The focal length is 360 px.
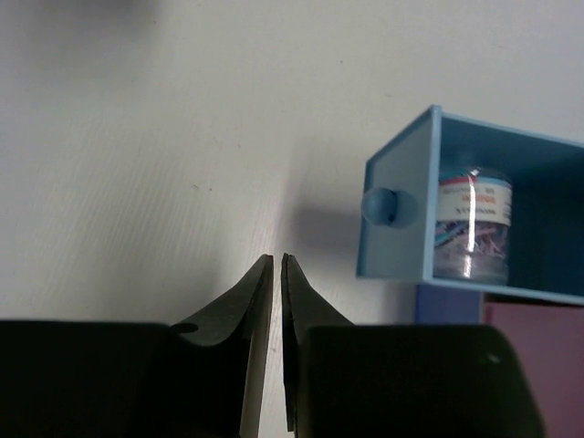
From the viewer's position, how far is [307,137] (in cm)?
30.1

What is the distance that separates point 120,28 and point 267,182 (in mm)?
171

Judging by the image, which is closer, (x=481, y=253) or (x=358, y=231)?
(x=481, y=253)

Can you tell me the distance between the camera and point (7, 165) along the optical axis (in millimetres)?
253

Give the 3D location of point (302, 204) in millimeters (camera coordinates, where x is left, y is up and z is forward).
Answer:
(-8, 16, 291)

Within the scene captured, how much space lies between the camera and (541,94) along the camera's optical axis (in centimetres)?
35.9

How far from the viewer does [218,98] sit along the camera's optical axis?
11.47 inches

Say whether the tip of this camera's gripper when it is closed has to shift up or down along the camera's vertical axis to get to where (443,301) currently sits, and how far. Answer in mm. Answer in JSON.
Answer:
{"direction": "down", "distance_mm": 40}

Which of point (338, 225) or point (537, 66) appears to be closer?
point (338, 225)

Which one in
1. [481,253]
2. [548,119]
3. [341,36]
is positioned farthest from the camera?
[548,119]

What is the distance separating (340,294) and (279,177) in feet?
0.348

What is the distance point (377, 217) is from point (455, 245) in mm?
36

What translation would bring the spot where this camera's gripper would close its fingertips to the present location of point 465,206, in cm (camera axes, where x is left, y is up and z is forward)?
(-8.4, 2.4, 0.9)

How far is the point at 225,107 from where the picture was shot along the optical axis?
0.291 meters

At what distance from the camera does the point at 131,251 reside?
261 millimetres

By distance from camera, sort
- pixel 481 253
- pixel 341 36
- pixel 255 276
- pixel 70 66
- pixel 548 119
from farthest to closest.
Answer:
pixel 548 119, pixel 341 36, pixel 70 66, pixel 481 253, pixel 255 276

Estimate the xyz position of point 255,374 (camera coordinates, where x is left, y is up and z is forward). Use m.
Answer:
(0.007, -0.030, 0.071)

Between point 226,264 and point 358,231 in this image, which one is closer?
point 226,264

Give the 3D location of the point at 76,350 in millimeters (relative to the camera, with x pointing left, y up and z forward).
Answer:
(20, -12, 32)

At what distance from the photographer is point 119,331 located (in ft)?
0.110

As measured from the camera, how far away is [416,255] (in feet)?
0.468

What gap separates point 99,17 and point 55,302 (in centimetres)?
22.3

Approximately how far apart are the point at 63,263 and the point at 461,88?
0.371 metres

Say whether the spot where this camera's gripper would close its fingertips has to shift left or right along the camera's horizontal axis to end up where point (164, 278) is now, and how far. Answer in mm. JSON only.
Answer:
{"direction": "left", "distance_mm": 87}

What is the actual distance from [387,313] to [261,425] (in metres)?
0.218

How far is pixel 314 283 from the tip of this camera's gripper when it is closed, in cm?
13.9

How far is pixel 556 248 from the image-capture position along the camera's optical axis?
0.658ft
